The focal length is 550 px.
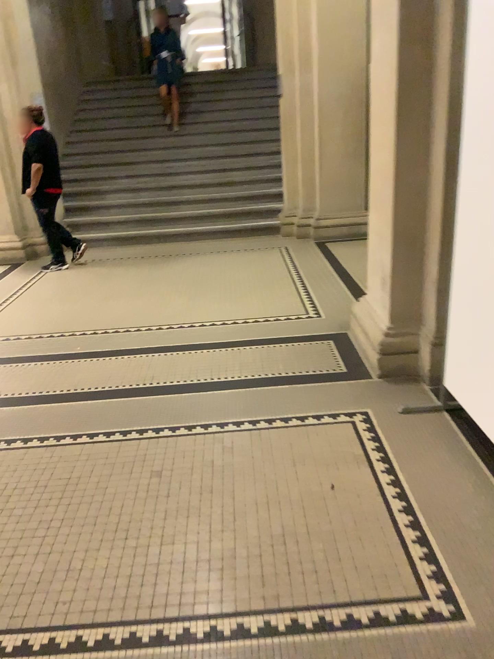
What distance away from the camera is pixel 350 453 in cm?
239

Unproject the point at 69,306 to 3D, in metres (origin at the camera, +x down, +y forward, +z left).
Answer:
(-0.13, 4.47, 1.44)

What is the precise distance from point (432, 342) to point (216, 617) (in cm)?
180

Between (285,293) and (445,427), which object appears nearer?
(445,427)

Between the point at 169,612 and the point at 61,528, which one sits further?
the point at 61,528

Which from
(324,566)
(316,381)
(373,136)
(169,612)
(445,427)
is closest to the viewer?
(169,612)

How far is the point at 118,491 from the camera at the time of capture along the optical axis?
7.36 ft

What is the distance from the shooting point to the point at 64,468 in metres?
2.40

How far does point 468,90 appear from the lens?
6.80 feet

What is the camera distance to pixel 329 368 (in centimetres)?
319

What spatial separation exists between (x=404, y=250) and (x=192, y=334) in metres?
1.54

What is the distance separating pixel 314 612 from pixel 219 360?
6.20 feet

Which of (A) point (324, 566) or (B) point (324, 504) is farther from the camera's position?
(B) point (324, 504)

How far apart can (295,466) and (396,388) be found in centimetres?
85

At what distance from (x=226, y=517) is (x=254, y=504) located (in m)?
0.13

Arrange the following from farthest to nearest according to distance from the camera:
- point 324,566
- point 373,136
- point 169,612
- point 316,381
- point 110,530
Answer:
point 316,381 > point 373,136 > point 110,530 > point 324,566 > point 169,612

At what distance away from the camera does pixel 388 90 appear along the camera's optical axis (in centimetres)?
271

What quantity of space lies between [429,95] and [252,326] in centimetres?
188

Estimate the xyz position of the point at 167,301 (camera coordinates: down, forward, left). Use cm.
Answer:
(-17, 452, 65)

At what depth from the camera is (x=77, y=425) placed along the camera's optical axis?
2723 mm

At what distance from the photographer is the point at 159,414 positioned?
2.79 meters

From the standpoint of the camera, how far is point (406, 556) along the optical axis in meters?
1.81

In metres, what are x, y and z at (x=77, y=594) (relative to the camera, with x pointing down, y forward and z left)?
(0.88, 1.77, 0.54)
